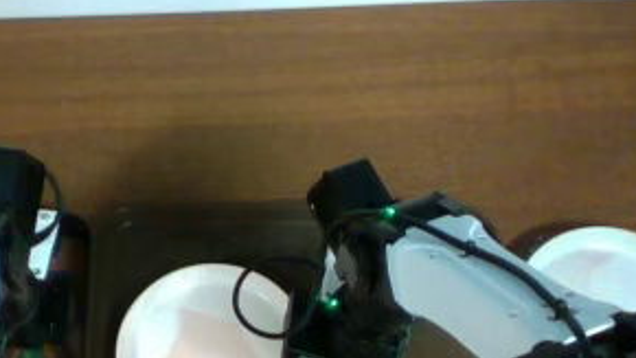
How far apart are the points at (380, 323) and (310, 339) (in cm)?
7.6
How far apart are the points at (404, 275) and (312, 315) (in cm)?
19.3
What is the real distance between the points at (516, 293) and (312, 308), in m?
0.296
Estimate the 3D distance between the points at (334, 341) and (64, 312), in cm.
22.9
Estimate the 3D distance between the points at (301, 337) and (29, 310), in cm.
22.6
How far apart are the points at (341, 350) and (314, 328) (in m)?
0.033
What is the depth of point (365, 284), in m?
0.717
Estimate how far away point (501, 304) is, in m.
0.574
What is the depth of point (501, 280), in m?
0.593
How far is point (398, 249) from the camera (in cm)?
66.7
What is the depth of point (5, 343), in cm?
85.4
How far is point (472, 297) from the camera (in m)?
0.596
